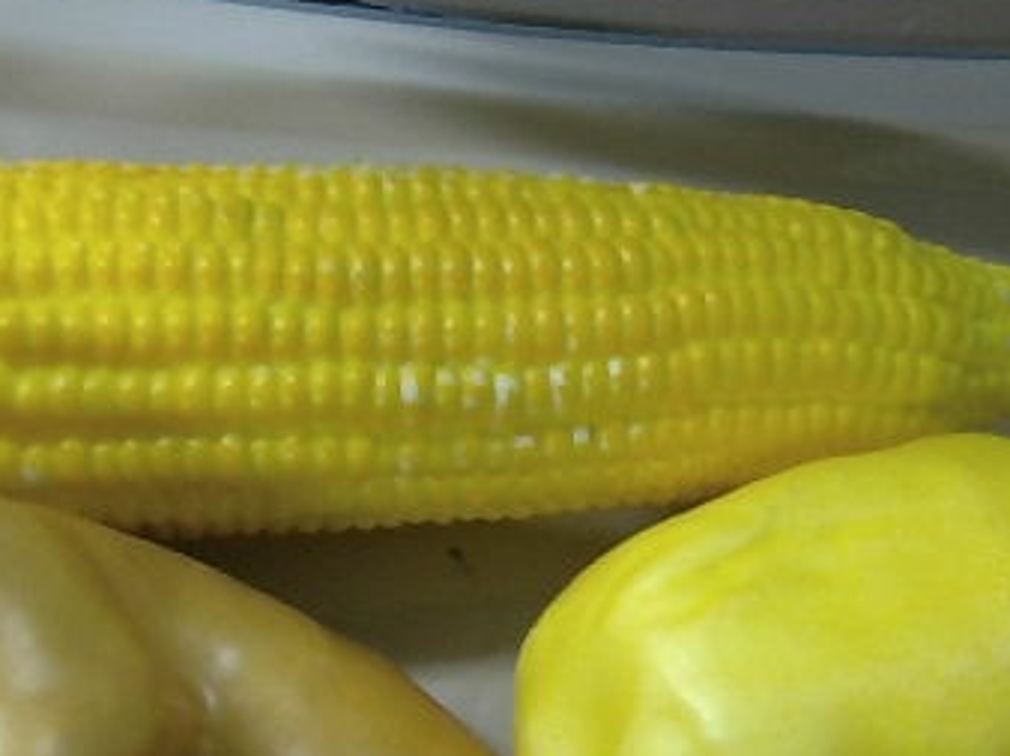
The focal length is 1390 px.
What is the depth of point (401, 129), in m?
0.24
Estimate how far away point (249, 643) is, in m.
0.17
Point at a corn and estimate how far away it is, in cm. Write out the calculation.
Position in the image: (183, 348)
Edges: (430, 519), (436, 167)
Size in the image = sqrt((436 - 430)^2 + (519 - 167)^2) = 352 px
Actual size: about 4.6 cm
Distance = focal length * actual size / size in the image = 1390 * 4.6 / 352 = 18.2 cm
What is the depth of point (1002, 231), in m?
0.24
